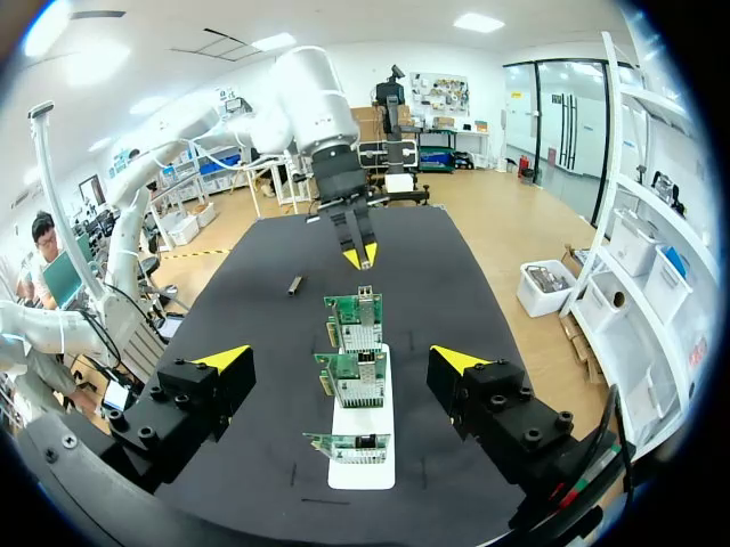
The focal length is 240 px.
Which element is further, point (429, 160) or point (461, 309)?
point (429, 160)

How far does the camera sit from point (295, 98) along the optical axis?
0.284 m

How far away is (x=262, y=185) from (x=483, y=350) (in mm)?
3332

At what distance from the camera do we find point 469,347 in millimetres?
341

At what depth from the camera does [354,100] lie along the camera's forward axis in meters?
3.052

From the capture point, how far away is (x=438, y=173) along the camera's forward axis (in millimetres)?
3328

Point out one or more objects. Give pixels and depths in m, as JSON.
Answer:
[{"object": "network port", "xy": [363, 299], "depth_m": 0.254}]

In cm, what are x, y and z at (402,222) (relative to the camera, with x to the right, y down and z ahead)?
(15.5, -12.7, 69.6)

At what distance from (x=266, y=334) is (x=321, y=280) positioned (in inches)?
6.75

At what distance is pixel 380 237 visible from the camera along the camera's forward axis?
64.3 centimetres

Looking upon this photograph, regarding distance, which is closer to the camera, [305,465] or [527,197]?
[305,465]

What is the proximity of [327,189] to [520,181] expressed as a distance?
404.7cm

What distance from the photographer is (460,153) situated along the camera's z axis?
10.797ft

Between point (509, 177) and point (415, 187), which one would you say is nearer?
point (415, 187)

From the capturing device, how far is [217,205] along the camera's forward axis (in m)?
3.648

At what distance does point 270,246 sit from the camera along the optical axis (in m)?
0.670

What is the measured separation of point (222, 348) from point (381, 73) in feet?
12.960

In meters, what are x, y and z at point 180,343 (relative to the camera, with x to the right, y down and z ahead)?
(-0.354, 0.165, 0.396)
